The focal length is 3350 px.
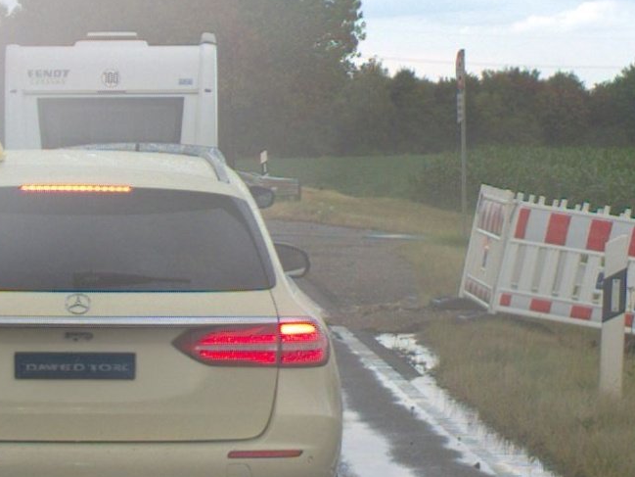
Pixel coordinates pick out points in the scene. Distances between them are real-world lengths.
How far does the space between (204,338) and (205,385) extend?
15cm

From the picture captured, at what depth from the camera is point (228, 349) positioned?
10.4 metres

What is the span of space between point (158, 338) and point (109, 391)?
23 centimetres

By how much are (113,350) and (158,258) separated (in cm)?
32

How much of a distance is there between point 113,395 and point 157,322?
0.26 meters

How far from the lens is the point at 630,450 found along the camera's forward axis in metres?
15.3

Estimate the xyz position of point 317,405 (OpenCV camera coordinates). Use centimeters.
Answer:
(0, 52, 1050)

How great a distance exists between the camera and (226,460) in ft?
34.2

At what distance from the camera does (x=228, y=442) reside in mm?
10456

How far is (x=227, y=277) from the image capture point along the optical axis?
10470 millimetres

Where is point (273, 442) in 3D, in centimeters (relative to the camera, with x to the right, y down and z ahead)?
(-14, 63, 1051)

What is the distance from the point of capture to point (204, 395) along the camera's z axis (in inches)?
412

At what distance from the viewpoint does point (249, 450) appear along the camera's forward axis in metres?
10.5

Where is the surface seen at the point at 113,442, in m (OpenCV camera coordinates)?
(-0.63, 0.63, 10.41)

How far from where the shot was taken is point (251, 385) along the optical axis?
10478mm

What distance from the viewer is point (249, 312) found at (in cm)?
1051
